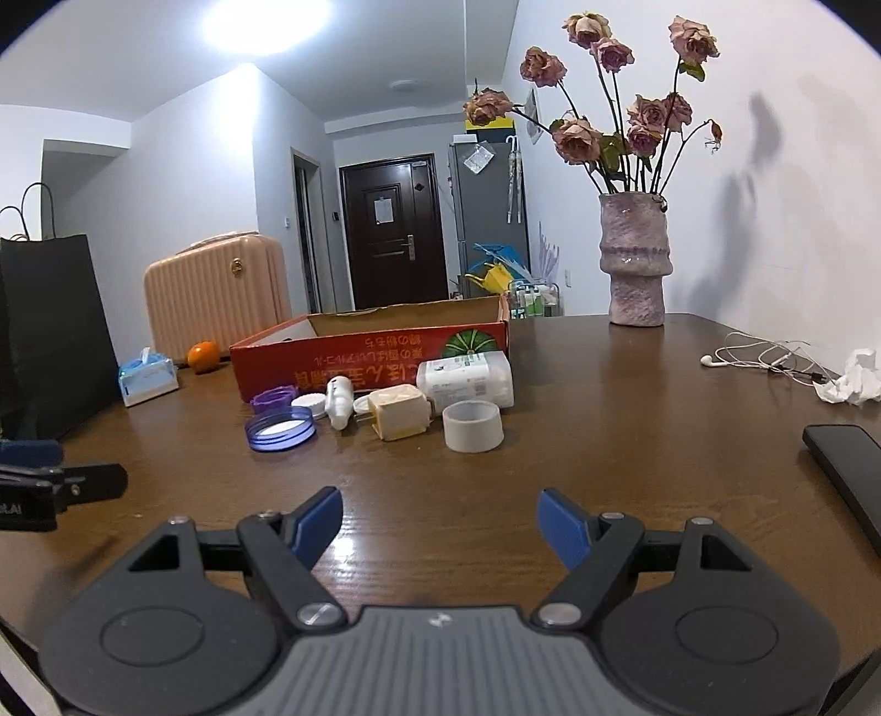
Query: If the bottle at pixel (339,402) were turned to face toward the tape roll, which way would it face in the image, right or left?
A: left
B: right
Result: B: right
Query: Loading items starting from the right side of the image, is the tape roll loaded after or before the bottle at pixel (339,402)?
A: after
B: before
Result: B: before
